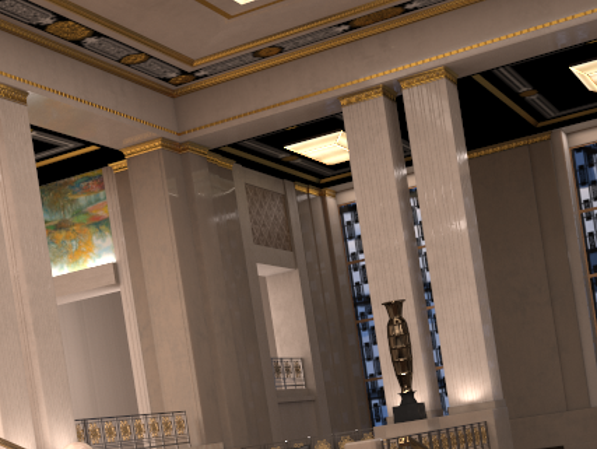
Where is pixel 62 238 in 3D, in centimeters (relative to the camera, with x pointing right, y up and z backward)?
(-437, -22, -2296)

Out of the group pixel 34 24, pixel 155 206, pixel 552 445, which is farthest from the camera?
pixel 552 445

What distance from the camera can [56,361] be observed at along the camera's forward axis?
55.6 feet

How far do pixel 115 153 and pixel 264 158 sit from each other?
13.3 feet

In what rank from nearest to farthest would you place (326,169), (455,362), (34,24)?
(34,24)
(455,362)
(326,169)

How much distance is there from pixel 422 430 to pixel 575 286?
877cm

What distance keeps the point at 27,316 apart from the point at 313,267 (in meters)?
11.2

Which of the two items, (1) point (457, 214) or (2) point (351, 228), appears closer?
(1) point (457, 214)

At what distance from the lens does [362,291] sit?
28376mm

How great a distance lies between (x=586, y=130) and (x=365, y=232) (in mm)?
8064

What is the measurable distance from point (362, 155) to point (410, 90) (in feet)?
4.05

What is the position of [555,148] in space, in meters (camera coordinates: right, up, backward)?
(5.16, 1.43, -26.54)

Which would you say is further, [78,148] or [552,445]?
[552,445]

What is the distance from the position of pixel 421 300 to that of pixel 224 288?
3661 mm

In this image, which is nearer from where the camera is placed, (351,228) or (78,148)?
(78,148)

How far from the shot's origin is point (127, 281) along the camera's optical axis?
2232cm

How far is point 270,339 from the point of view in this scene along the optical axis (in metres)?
29.1

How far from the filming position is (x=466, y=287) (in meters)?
20.0

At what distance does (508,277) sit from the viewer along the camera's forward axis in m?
26.5

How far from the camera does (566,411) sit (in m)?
25.4

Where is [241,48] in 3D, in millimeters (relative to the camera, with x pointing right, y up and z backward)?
(-952, 2765, -20700)

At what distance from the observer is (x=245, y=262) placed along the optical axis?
2372 cm

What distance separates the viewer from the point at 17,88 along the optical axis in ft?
57.5
